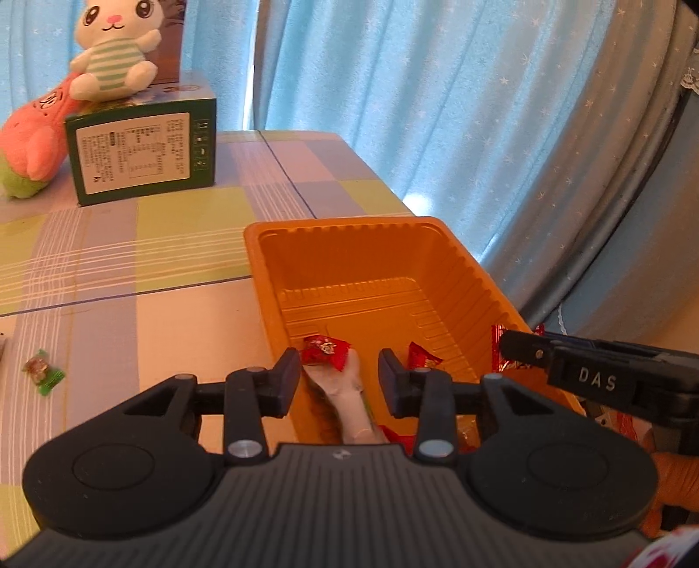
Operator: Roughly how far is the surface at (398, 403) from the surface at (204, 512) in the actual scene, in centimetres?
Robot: 6.9 centimetres
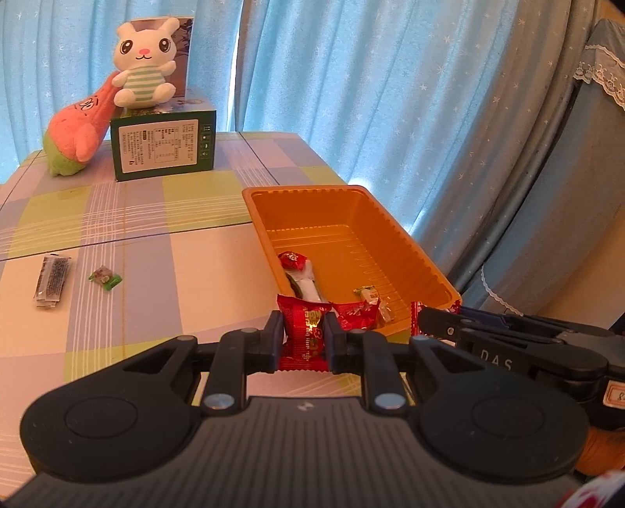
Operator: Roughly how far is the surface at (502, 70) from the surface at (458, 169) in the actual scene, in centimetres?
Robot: 46.2 centimetres
